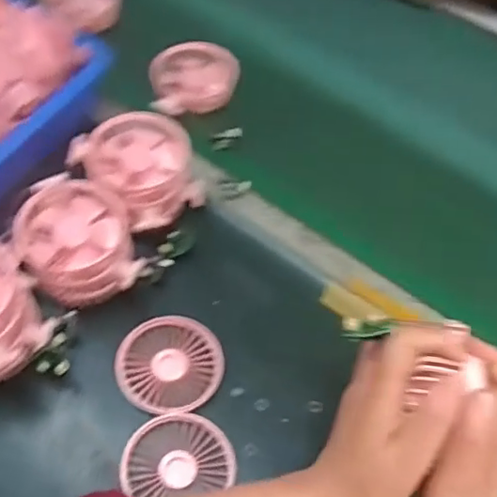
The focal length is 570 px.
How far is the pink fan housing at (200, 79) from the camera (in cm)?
65.2
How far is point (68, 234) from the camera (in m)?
0.48
